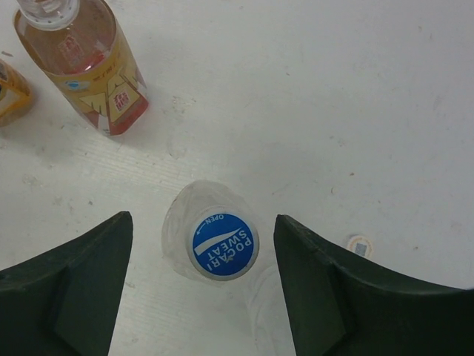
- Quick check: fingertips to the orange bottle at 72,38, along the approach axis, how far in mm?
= 101
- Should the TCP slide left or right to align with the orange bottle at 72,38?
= left
